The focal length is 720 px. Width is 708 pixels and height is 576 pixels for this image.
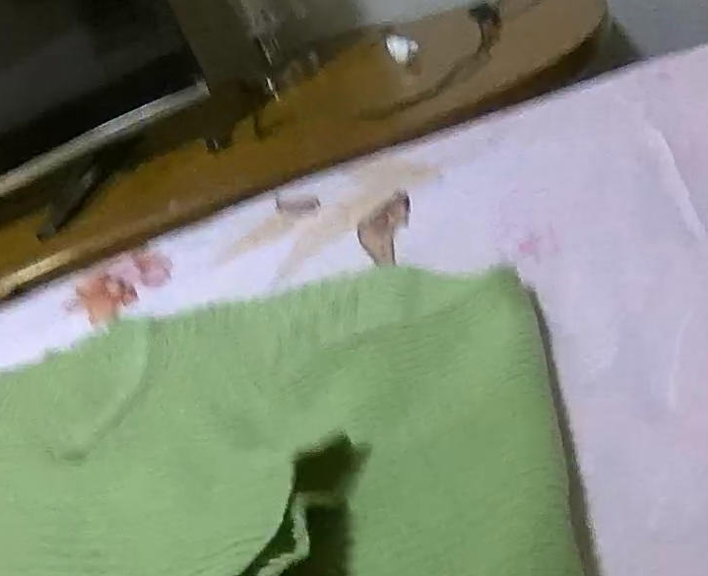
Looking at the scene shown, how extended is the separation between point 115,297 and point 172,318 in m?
0.066

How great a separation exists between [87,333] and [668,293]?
0.858 ft

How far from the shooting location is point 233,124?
2.784 feet

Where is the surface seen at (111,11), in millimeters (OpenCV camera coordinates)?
(-248, -317, 750)

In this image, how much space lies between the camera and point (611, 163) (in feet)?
1.063

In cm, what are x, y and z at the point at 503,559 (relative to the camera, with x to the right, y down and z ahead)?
(3.6, 6.1, 16.2)

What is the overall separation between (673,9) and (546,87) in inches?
19.43

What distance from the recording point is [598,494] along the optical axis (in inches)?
7.14

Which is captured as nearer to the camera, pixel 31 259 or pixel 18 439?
pixel 18 439

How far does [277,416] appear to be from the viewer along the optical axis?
240 millimetres

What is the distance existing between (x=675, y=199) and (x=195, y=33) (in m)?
0.647

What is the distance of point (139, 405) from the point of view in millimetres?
274

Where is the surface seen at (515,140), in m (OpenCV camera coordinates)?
(0.084, -0.078, 0.373)

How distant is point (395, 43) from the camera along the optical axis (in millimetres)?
852

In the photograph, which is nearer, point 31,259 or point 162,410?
point 162,410

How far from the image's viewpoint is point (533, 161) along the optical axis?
34.7cm

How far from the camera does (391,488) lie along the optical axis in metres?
0.194

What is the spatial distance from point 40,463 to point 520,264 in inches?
7.87

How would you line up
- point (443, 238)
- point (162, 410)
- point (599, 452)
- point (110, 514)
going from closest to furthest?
point (599, 452) < point (110, 514) < point (162, 410) < point (443, 238)

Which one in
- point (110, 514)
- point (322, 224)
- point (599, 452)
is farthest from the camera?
point (322, 224)

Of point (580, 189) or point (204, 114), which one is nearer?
point (580, 189)

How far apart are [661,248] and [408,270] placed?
0.099m

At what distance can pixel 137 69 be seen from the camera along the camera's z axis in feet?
2.591
